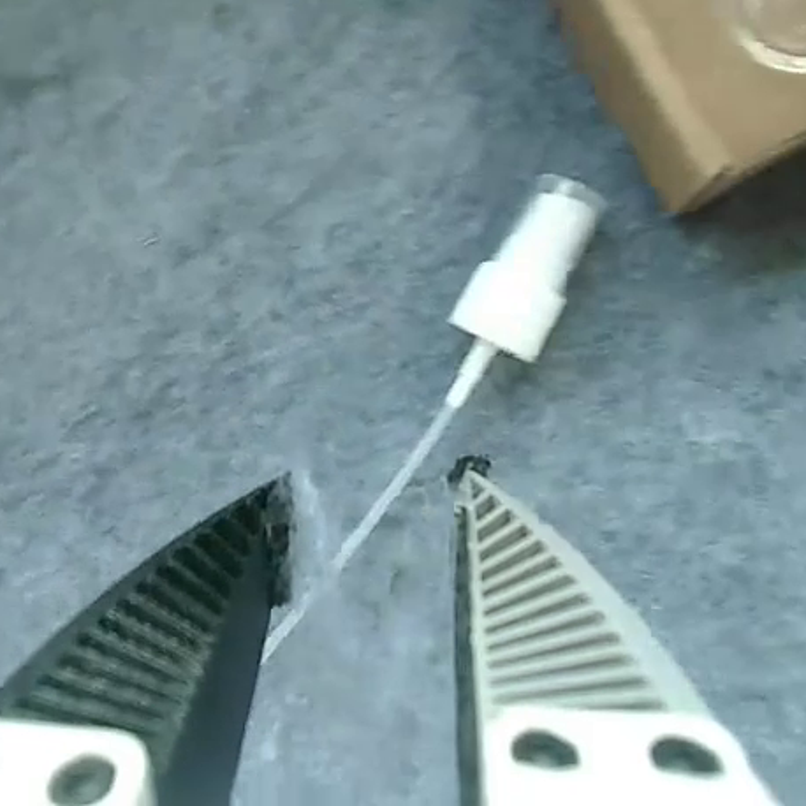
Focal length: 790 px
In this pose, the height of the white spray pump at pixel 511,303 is 17 mm.
